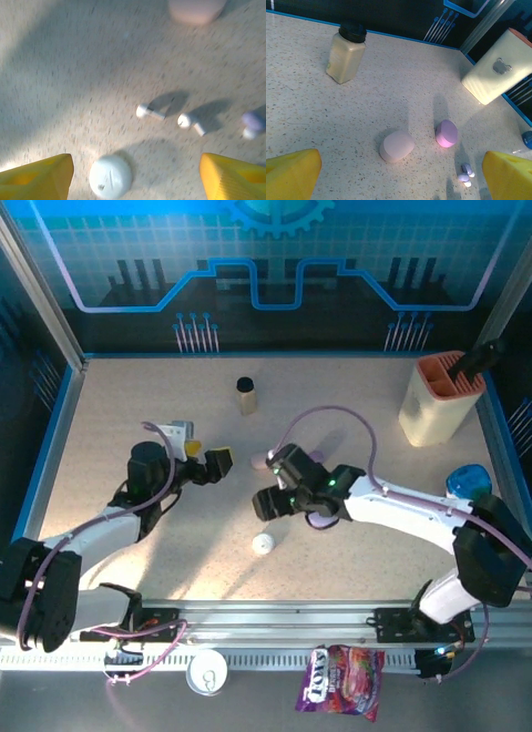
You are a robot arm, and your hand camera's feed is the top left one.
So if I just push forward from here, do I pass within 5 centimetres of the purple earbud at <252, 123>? no
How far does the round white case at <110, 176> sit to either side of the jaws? left by 2.6 centimetres
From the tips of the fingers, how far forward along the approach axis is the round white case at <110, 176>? about 5.3 centimetres
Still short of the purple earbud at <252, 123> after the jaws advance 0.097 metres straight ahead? no
